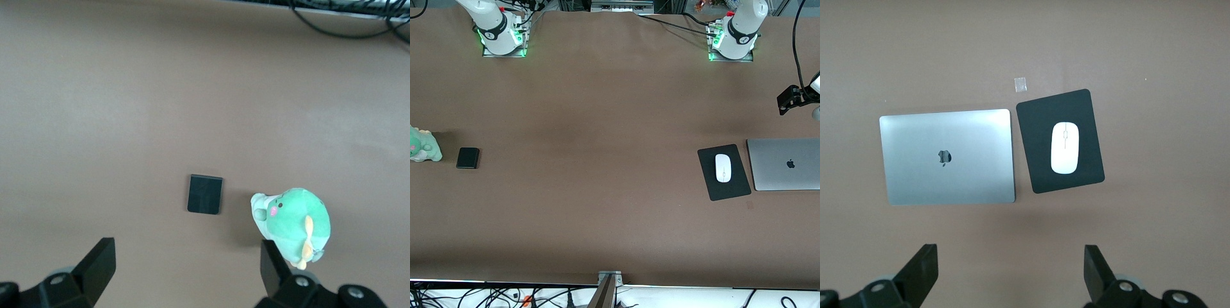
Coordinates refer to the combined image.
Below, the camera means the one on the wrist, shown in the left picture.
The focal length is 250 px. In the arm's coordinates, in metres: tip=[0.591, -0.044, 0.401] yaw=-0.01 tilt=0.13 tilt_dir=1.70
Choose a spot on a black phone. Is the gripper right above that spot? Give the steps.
Black phone: at (205, 193)
Going straight down, the gripper lands at: (203, 182)
Offset right in the picture ≈ 0.003 m
Offset up in the picture ≈ -0.026 m
Picture right, in the arm's axes = (cos(yaw), sin(yaw)) = (cos(-0.01), sin(-0.01)) = (1.000, -0.010)
Picture up, in the arm's axes = (-sin(yaw), cos(yaw)) = (0.010, 1.000)
Move = offset right * picture right + offset up * picture up = 0.003 * (1.000, -0.010) + (-0.026) * (0.010, 1.000) = (0.003, -0.026) m
New position = tip + move = (0.591, -0.044) + (0.003, -0.026) = (0.594, -0.070) m
Distance to move = sqrt(0.003^2 + (-0.026)^2) = 0.026 m
Lined up (within 0.02 m)? 0.026 >= 0.02, so no
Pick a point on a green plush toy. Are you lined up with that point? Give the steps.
Green plush toy: at (293, 224)
Going straight down, the gripper lands at: (203, 182)
Offset right in the picture ≈ 0.147 m
Offset up in the picture ≈ -0.052 m
Picture right, in the arm's axes = (cos(yaw), sin(yaw)) = (cos(-0.01), sin(-0.01)) = (1.000, -0.010)
Picture up, in the arm's axes = (-sin(yaw), cos(yaw)) = (0.010, 1.000)
Move = offset right * picture right + offset up * picture up = 0.147 * (1.000, -0.010) + (-0.052) * (0.010, 1.000) = (0.146, -0.053) m
New position = tip + move = (0.591, -0.044) + (0.146, -0.053) = (0.737, -0.097) m
Distance to move = sqrt(0.146^2 + (-0.053)^2) = 0.155 m
Lined up (within 0.02 m)? 0.155 >= 0.02, so no
